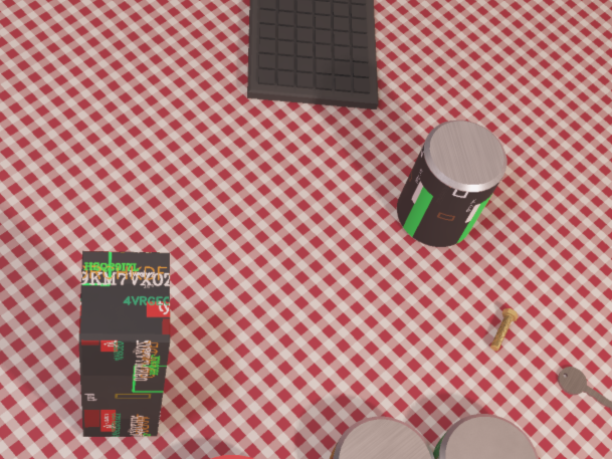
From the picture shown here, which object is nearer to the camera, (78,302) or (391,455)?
(391,455)

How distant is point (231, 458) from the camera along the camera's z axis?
0.870 metres

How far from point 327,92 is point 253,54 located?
0.083 m

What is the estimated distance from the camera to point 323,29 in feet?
3.654

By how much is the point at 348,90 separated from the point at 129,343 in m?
0.445

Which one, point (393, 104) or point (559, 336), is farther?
point (393, 104)

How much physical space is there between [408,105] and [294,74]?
120 mm

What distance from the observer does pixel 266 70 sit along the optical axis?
3.522ft

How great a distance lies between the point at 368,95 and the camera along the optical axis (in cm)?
108.2

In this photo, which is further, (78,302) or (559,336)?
(559,336)

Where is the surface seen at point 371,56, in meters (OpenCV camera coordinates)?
(0.066, -0.175, 1.107)

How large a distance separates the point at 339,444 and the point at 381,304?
6.08 inches

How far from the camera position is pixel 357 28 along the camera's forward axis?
44.03 inches

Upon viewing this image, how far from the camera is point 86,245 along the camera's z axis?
0.968m

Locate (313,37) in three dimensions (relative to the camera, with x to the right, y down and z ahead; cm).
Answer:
(0.7, -19.5, 110.7)

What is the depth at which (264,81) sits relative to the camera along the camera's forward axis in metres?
1.067

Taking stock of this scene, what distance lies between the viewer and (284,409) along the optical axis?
0.924 meters
